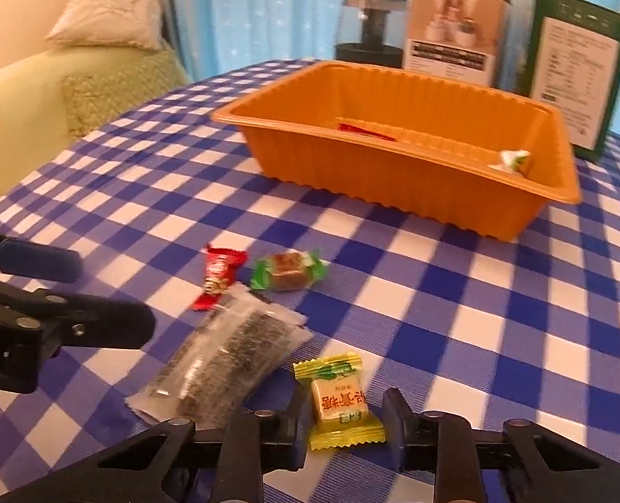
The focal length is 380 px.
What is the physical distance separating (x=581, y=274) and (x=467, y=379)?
141 mm

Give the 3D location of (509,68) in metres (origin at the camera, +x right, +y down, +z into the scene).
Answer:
(0.301, -0.301, 0.511)

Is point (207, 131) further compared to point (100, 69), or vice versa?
point (100, 69)

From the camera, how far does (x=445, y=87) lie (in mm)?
374

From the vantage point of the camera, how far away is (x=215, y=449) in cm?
7.9

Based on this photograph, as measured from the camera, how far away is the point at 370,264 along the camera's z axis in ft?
0.801

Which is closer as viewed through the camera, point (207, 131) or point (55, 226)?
point (55, 226)

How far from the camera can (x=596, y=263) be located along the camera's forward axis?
24.2 centimetres

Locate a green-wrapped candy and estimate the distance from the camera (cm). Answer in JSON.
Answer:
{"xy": [289, 269], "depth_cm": 22.1}

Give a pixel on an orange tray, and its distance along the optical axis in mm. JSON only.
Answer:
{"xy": [401, 178], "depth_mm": 264}

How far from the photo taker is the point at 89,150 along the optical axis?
436 millimetres

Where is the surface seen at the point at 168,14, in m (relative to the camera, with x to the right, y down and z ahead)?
(-0.573, -0.954, 1.275)

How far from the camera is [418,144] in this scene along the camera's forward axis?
388mm

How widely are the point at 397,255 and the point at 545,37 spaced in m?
0.349

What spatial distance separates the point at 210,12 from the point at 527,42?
3.965 feet

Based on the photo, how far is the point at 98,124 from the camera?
1095mm

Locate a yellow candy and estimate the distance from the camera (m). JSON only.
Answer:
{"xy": [341, 402], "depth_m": 0.138}

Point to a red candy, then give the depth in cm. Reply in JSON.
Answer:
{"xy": [217, 277], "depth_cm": 21.4}

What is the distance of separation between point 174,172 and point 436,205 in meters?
0.243

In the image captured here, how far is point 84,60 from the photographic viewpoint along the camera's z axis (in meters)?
1.075

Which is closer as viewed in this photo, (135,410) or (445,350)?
(135,410)
